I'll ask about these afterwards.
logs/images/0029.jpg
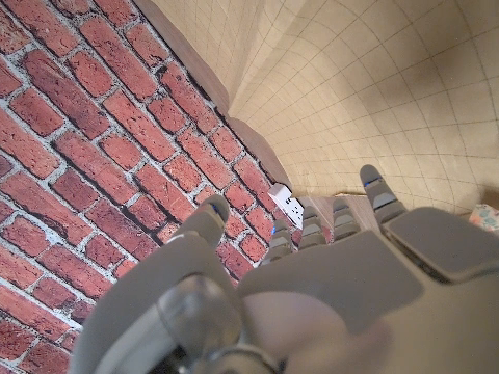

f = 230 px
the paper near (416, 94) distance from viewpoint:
6.7 inches
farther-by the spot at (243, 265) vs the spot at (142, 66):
5.3 inches
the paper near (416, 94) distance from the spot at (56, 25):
28.0 inches
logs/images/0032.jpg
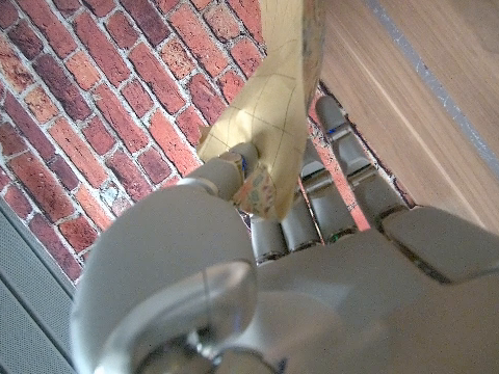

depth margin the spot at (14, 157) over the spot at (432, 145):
12.9 inches
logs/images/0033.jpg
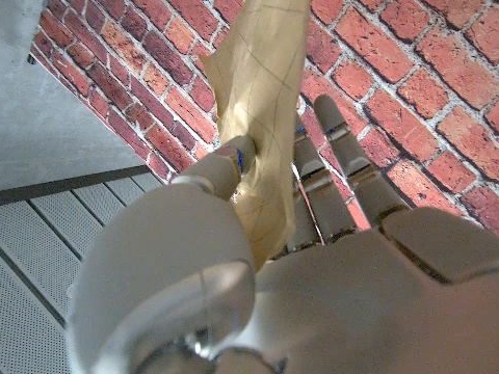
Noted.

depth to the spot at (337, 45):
20.2 inches
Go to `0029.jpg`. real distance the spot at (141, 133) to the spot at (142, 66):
5.9 inches
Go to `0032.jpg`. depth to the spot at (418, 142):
15.0 inches
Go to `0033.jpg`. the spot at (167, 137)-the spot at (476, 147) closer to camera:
The spot at (476, 147)
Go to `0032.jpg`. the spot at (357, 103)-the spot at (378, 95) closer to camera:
The spot at (378, 95)
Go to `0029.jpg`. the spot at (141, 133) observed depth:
24.6 inches
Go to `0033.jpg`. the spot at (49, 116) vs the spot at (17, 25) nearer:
The spot at (17, 25)
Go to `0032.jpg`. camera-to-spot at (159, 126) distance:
24.5 inches
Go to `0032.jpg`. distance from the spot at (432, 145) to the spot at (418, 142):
1.2 inches
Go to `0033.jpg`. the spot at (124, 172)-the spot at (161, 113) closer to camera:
The spot at (161, 113)
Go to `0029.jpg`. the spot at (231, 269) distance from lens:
29.0 inches
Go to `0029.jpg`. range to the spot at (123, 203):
24.9 inches
